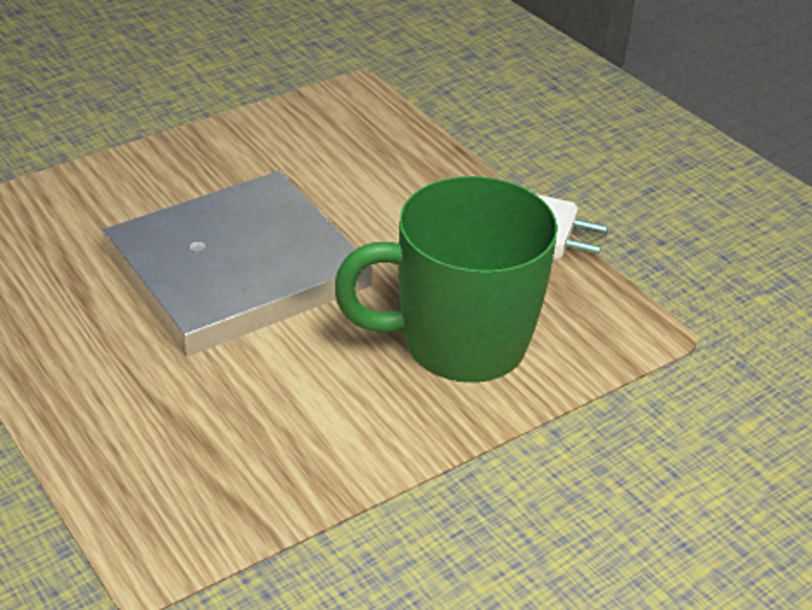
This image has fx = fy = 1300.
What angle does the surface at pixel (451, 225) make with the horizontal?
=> 87°.
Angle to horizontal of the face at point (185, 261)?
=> 0°.
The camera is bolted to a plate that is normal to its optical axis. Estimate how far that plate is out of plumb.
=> 40°.
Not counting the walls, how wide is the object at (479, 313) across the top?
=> 71 mm.
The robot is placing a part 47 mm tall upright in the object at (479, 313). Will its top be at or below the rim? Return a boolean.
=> True
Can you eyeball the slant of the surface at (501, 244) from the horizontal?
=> 86°.
